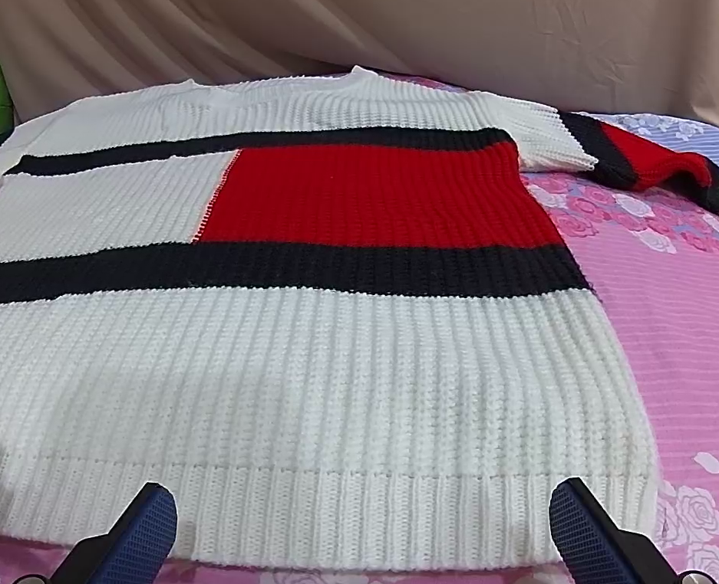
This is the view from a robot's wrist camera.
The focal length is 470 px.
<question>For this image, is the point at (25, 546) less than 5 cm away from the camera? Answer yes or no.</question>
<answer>No.</answer>
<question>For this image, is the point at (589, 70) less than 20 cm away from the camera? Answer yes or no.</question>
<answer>No.</answer>
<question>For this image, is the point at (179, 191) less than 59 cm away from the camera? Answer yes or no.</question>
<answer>Yes.</answer>
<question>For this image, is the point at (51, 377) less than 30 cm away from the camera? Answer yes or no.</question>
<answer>Yes.</answer>
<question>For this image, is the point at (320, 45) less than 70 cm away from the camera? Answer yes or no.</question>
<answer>Yes.</answer>
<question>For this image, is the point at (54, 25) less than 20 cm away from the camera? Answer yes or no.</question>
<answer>No.</answer>
